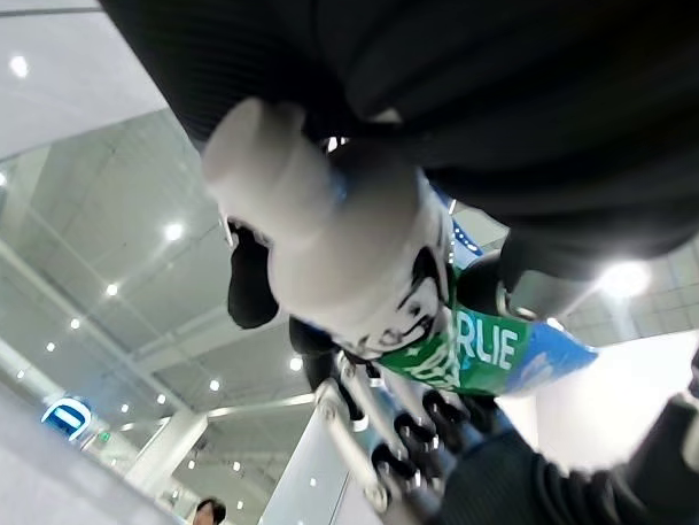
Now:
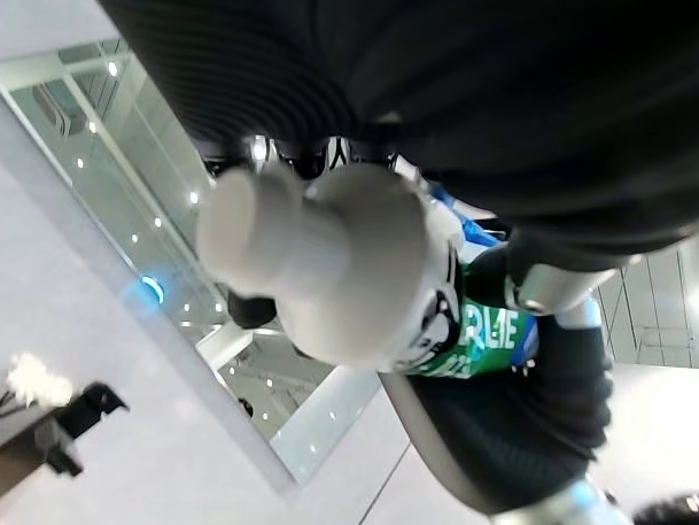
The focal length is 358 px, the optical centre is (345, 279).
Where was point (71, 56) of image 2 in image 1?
out of view
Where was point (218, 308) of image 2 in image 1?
[162, 399]
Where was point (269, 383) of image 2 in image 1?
[236, 466]
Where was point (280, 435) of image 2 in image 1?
[262, 522]
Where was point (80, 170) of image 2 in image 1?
out of view
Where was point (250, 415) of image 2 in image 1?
[223, 509]
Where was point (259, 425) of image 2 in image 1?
[235, 518]
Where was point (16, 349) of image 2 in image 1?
out of view
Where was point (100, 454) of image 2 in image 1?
out of view
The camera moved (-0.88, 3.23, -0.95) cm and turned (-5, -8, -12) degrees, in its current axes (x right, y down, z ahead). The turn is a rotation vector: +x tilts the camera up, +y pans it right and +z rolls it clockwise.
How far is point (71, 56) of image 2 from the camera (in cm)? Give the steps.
In image 1: out of view, so can't triangulate
Depth ≈ 45.7 cm
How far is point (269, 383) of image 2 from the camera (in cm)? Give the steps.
In image 1: (236, 466)
Lens distortion: small
With the camera's turn undone = (236, 466) rotated by (5, 8, 12) degrees = (261, 403)
Shift in y = 403 − 383 = 20 px
Pixels from centre = 403 − 279 = 124 px
Depth = (focal length × move down − pixels from centre × move ahead) / shift = (358 × 3.23 − 124 × (-0.95)) / 20 = (1156.34 − (-117.8)) / 20 = 1274.14 / 20 = 63.7 cm
